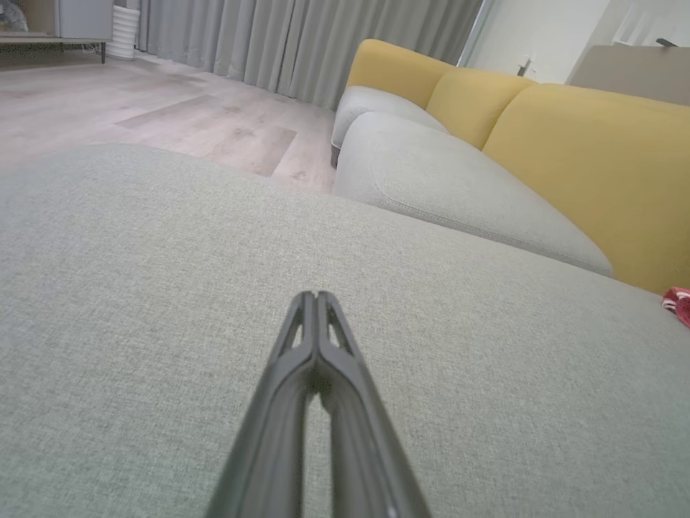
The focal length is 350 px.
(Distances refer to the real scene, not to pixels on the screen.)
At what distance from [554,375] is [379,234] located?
0.196 m

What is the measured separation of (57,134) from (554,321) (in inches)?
62.85

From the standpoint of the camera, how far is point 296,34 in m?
3.175

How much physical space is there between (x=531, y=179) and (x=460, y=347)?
1.128 meters

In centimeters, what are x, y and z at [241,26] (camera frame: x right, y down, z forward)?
(-92.7, -209.6, 312.5)

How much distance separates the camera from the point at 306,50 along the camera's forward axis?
10.622 ft

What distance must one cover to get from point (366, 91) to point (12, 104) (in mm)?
1848

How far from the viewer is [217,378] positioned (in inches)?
6.85

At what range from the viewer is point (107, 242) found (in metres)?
0.233

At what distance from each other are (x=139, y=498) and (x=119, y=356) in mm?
70

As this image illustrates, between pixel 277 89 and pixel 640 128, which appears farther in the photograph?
pixel 277 89

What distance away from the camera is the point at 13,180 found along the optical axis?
0.274 m

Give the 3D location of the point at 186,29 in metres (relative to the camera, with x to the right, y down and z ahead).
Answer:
(-1.446, -2.100, 3.119)

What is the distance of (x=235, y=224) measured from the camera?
0.301m

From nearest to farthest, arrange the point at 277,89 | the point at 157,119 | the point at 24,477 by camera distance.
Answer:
the point at 24,477, the point at 157,119, the point at 277,89

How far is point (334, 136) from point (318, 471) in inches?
71.97

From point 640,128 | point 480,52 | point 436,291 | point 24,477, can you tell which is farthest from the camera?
point 480,52

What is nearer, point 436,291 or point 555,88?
point 436,291

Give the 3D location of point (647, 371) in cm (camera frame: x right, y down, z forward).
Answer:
(25.6, 9.6, 30.6)

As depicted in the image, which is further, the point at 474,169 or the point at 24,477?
the point at 474,169

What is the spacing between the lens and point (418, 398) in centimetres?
20.6

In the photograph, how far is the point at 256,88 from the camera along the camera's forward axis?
10.793ft

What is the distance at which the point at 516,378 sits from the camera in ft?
0.808
